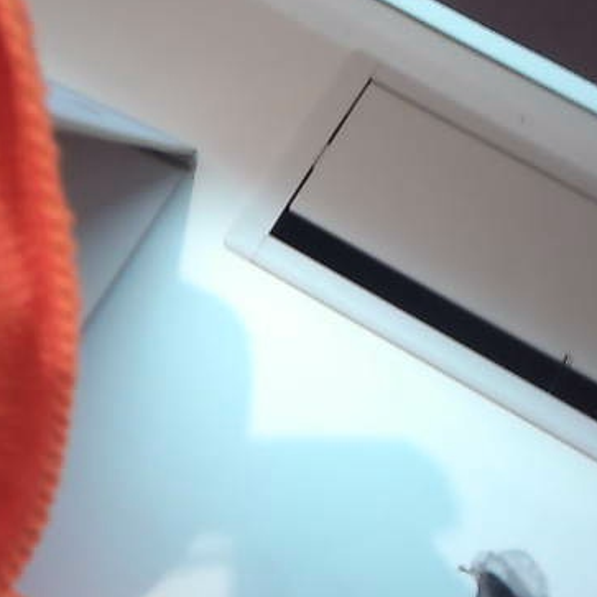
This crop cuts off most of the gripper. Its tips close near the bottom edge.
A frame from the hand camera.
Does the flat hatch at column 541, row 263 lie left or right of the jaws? Right.
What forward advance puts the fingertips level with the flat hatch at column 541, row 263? 20.5 cm.
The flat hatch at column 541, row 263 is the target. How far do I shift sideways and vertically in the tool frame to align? 12.1 cm right; 6.6 cm down.
